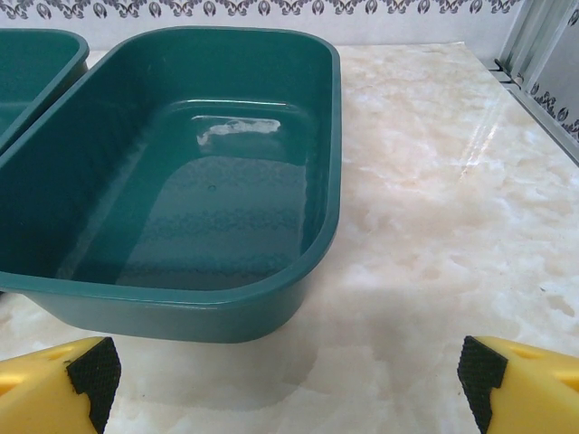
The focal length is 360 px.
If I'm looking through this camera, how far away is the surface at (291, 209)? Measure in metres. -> 0.236 meters
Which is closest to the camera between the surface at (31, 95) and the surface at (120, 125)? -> the surface at (120, 125)
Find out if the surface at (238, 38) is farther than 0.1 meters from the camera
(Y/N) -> Y
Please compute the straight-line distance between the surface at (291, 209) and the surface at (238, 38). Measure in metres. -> 0.154 meters
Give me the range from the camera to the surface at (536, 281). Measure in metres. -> 0.203 meters
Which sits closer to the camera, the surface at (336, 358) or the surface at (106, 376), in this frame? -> the surface at (106, 376)
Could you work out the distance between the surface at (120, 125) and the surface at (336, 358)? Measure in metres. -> 0.219 meters
